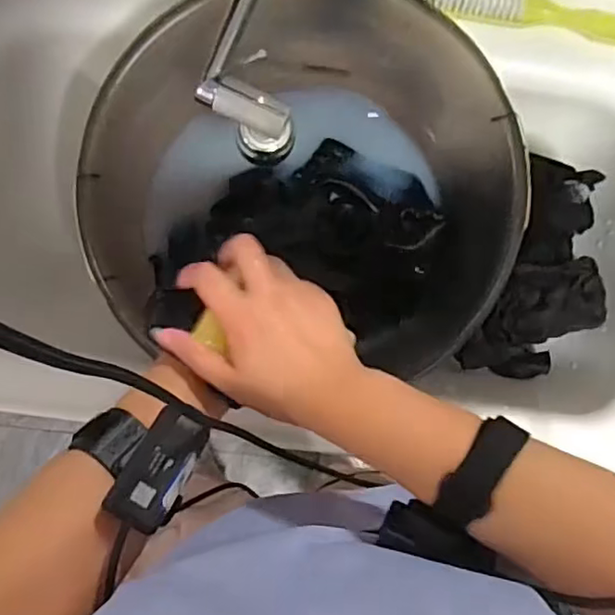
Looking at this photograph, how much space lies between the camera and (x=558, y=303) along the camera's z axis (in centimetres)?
61.7

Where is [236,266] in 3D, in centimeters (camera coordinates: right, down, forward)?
(-4.7, -2.6, 40.3)

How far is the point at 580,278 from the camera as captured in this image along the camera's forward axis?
24.75 inches

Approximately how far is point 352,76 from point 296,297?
0.34m

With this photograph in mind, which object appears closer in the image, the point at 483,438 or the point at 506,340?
the point at 483,438

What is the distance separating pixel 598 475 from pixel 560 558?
0.163ft

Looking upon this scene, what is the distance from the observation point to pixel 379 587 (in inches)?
12.50

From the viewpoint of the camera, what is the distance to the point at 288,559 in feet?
1.13

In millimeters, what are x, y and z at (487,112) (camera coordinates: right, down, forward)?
(150, -162, 542)

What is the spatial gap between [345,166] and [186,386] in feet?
1.10

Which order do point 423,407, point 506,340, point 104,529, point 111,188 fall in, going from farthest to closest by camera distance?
point 506,340 → point 111,188 → point 423,407 → point 104,529

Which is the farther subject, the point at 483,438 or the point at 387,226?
the point at 387,226

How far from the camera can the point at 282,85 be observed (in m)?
0.66

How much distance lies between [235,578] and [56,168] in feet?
1.69

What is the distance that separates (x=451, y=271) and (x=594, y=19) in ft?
0.90

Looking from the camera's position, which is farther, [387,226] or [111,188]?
[387,226]

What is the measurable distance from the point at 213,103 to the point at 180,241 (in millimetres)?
190

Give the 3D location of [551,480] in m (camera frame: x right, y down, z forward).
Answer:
(0.135, 0.097, 0.347)

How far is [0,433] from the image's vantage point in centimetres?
134.3

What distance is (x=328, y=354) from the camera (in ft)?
1.24

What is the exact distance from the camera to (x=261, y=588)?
0.31 m

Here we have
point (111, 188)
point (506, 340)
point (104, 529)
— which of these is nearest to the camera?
point (104, 529)

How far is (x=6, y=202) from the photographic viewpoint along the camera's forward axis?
0.63 m
